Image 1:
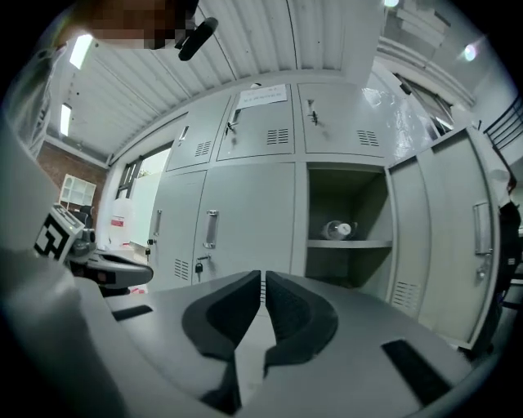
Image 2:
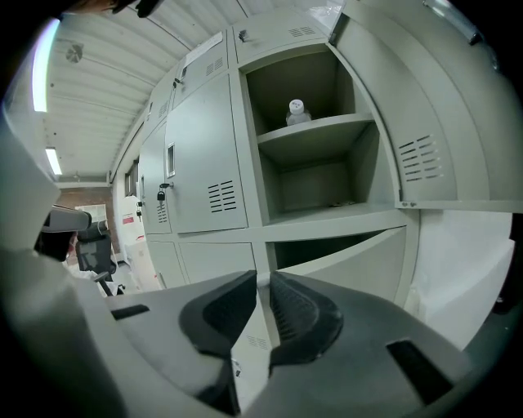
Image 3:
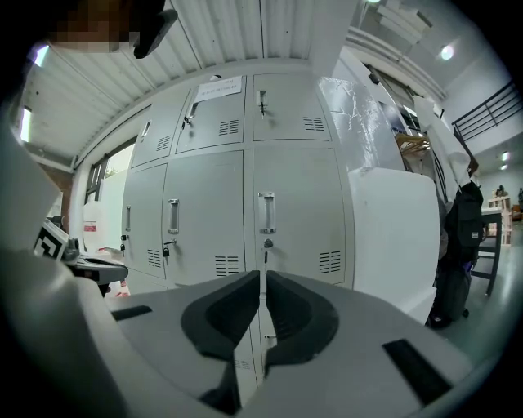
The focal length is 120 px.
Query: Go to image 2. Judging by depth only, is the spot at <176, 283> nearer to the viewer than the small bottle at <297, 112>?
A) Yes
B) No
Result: B) No
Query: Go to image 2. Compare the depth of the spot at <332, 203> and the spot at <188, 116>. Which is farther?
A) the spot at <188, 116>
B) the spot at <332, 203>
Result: B) the spot at <332, 203>
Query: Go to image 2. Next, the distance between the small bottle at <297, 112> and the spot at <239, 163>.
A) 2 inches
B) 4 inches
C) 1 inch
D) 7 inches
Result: D) 7 inches
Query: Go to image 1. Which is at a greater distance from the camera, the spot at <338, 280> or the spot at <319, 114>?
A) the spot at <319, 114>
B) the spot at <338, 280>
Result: B) the spot at <338, 280>
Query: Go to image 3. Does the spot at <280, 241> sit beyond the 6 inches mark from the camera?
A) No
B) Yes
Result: B) Yes
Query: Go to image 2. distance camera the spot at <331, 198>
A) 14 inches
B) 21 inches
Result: B) 21 inches
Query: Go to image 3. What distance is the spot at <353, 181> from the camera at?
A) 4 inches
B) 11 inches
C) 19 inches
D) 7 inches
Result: B) 11 inches
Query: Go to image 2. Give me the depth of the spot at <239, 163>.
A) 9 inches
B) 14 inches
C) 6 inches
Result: A) 9 inches
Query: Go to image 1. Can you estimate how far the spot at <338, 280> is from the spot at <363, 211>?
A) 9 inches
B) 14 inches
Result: B) 14 inches
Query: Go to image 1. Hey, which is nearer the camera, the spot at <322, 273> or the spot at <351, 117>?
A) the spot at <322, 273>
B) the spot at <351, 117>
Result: B) the spot at <351, 117>
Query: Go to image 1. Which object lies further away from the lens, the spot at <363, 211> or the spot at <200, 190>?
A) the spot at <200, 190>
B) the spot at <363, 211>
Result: B) the spot at <363, 211>
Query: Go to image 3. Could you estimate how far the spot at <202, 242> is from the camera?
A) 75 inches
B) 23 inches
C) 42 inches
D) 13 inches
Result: D) 13 inches
